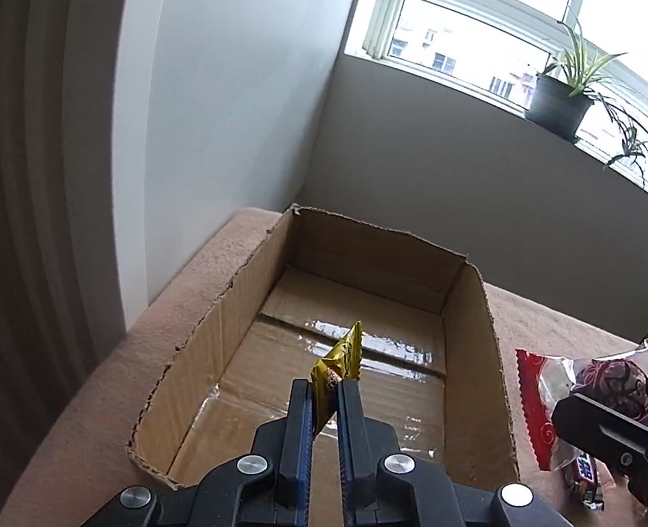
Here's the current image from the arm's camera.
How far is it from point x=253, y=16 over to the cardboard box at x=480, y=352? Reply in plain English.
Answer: Just about 33.1 cm.
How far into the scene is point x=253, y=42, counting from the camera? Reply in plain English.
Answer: Looks like 31.1 cm.
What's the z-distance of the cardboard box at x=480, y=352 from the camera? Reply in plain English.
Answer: Around 23.7 cm.
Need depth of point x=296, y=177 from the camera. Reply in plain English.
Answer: Estimated at 74.8 cm.
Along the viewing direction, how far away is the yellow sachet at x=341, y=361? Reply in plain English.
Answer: Maybe 11.9 cm.
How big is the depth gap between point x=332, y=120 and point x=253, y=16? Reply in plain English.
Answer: The gap is 48.9 cm.
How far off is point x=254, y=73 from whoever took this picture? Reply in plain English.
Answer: I'd say 34.6 cm.
